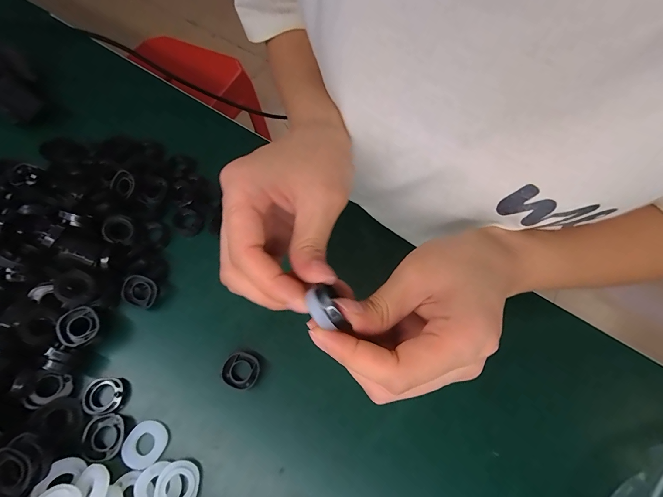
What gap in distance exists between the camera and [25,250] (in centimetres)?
23.3

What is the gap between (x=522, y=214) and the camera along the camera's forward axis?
176 millimetres

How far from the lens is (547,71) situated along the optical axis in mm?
143

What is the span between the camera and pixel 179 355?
0.243 m

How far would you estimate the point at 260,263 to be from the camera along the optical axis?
5.85 inches

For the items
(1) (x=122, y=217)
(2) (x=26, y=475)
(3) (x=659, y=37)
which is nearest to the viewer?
(3) (x=659, y=37)

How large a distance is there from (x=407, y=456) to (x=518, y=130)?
0.216 m

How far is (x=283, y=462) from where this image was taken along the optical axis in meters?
0.216

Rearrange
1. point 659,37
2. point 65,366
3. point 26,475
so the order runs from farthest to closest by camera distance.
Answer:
point 65,366 → point 26,475 → point 659,37

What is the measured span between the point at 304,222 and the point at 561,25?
140mm

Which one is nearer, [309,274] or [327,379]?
[309,274]

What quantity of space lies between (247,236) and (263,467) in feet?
0.538

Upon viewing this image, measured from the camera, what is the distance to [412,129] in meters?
0.184

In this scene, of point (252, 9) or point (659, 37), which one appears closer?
point (659, 37)

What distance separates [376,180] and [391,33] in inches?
3.26

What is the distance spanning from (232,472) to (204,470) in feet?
0.058

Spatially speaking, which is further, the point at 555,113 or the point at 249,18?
the point at 249,18

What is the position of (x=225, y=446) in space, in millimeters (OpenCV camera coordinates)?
(-72, 134, 219)

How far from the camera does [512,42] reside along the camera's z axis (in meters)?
0.146

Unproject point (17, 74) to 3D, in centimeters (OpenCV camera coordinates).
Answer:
(-32.1, -17.8, 33.1)

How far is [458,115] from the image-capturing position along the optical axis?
0.167m

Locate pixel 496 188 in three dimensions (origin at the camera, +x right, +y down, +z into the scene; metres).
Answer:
(0.087, -0.032, 0.172)

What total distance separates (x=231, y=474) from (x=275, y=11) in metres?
0.356
